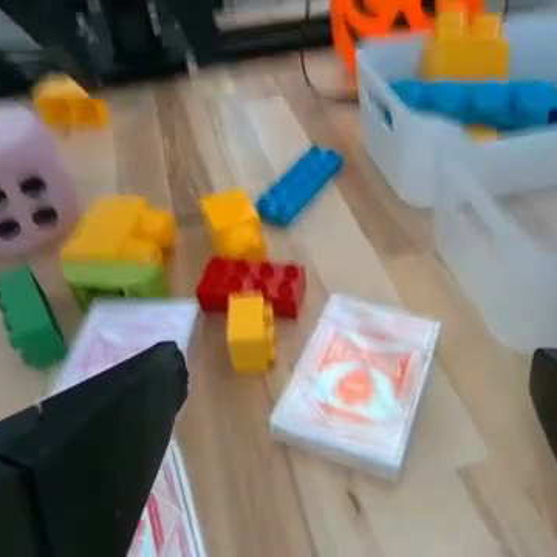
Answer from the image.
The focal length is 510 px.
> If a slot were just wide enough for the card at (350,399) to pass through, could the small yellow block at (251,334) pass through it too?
yes
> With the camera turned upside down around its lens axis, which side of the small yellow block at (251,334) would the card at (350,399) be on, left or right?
left
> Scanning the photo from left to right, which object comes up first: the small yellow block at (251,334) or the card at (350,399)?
the small yellow block
